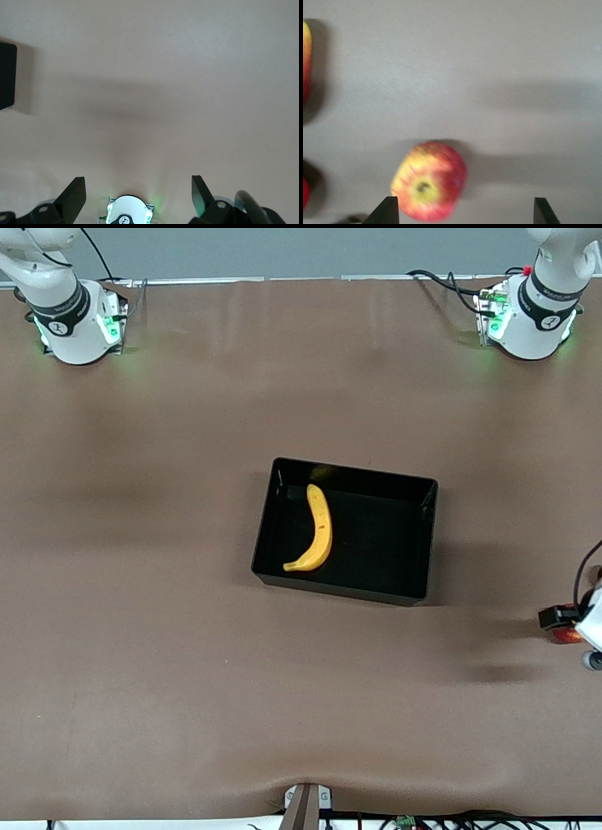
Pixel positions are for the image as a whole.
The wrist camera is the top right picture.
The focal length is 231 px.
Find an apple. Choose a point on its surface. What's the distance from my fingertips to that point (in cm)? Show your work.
Where the fingertips would meet: pixel (466, 210), depth ≈ 16.4 cm
Apple: pixel (430, 181), depth ≈ 20.1 cm
Forward = object depth - fingertip depth = 20.1 - 16.4 = 3.7 cm
Right of the fingertips ≈ -3.4 cm
Down from the fingertips ≈ -1.1 cm
Distance = √(forward² + right² + down²) = √(3.7² + (-3.4)² + (-1.1)²) = 5.1 cm
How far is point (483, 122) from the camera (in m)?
0.255
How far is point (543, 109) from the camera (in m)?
0.251
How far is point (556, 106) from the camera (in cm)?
25.0
